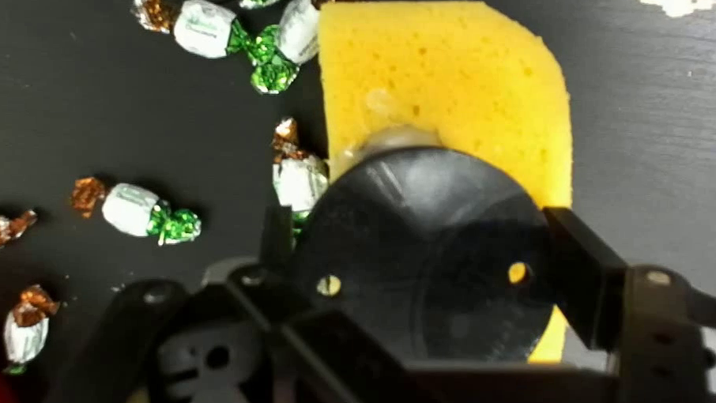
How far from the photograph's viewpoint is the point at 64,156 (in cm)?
25.4

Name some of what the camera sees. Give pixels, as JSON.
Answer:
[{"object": "yellow sponge brush", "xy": [445, 73]}]

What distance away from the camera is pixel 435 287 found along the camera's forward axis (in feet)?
0.496

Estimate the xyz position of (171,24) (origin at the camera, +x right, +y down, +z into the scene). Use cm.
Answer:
(-7.2, -6.9, 21.6)

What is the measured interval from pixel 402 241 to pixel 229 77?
0.398 ft

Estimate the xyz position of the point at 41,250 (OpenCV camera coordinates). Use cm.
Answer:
(-15.3, 2.4, 26.9)

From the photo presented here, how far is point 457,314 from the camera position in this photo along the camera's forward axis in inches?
6.03

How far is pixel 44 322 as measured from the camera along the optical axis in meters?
0.270

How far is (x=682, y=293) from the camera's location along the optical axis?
122mm

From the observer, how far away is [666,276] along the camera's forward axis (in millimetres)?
128

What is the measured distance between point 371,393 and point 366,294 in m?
0.067

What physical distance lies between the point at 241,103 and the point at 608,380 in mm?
176

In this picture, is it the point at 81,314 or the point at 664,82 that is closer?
the point at 664,82

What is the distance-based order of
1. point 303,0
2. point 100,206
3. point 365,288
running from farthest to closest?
point 100,206 > point 303,0 > point 365,288

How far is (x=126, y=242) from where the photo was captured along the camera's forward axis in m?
0.259

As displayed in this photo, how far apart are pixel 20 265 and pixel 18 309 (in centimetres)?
2.2

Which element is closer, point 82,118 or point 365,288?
point 365,288

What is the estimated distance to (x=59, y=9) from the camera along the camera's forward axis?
236 mm
